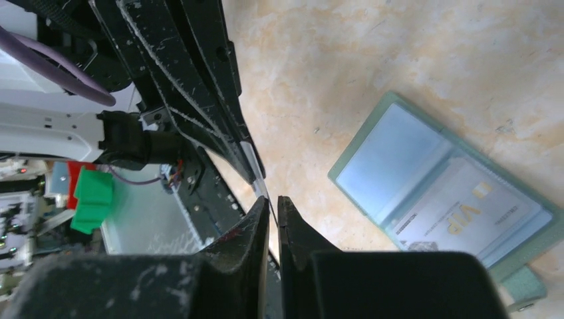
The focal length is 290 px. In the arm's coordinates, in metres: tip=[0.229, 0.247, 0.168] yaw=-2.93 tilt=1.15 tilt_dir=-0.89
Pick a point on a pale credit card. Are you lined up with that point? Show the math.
Pale credit card: pixel (467, 209)
Where the gripper would land if it went straight down: (393, 194)
Error right in the picture ≈ 0.056 m
Error up in the picture ≈ -0.010 m
Picture right, in the arm's axes = (cos(yaw), sin(yaw)) = (cos(-2.93), sin(-2.93)) = (-0.978, -0.210)
Picture up, in the arm's axes = (-sin(yaw), cos(yaw)) = (0.210, -0.978)
Move = error right · picture right + error up · picture up = 0.056 · (-0.978, -0.210) + (-0.010) · (0.210, -0.978) = (-0.057, -0.002) m
Target = tip + move = (0.229, 0.247) + (-0.057, -0.002) = (0.172, 0.245) m
Length of the move = √((-0.057)² + (-0.002)²) = 0.057 m
Lined up (within 0.02 m)? 0.057 ≥ 0.02, so no
